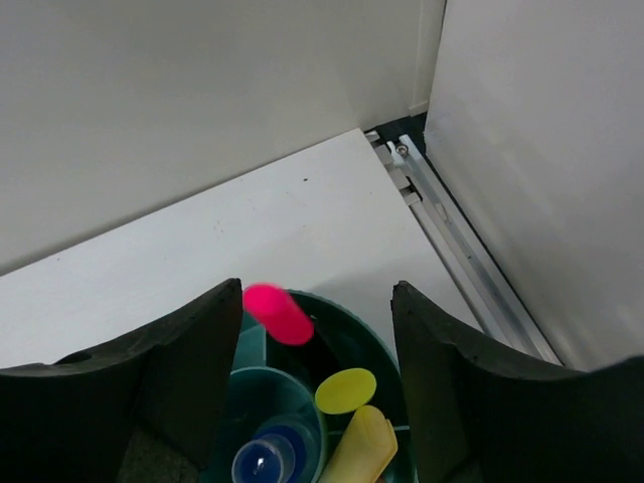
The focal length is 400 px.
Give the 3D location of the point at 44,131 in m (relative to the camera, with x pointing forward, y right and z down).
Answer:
(0.239, -0.175, -0.066)

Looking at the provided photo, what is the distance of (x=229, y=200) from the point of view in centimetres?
35.0

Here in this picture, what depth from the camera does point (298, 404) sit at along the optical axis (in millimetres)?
184

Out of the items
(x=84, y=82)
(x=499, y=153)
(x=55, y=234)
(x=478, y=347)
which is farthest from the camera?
(x=55, y=234)

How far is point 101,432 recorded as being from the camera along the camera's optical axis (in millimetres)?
60

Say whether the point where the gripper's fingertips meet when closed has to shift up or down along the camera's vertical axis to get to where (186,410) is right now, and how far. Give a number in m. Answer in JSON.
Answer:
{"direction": "down", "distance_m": 0.022}

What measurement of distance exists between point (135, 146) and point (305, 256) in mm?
150

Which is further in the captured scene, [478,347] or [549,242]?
[549,242]

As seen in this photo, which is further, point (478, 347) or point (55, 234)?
point (55, 234)

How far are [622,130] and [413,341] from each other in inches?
6.35

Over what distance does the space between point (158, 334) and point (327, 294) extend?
0.736 feet

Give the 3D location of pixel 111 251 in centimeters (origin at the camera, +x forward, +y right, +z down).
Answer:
(33.9, -19.0, 1.1)

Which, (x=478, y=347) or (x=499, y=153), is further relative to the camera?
(x=499, y=153)

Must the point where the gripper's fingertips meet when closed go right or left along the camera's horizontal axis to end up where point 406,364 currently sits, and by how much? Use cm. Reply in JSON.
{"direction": "right", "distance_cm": 2.9}

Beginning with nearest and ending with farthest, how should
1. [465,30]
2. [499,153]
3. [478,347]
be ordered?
[478,347], [465,30], [499,153]

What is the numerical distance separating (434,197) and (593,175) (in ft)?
0.586

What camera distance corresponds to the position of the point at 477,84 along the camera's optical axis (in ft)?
0.915

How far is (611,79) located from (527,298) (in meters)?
0.209

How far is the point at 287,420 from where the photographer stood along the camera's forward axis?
0.576 feet

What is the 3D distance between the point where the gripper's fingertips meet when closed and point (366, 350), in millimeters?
78

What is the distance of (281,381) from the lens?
0.181m

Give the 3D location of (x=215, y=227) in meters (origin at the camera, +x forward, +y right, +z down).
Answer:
(0.341, -0.099, -0.009)

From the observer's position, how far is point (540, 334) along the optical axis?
1.094 ft

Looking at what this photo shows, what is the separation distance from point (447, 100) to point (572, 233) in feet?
0.482

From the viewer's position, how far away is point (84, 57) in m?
0.210

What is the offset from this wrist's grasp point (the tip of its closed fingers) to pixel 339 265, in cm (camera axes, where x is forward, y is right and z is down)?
(17.2, 1.3, 0.2)

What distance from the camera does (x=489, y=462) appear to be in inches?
2.50
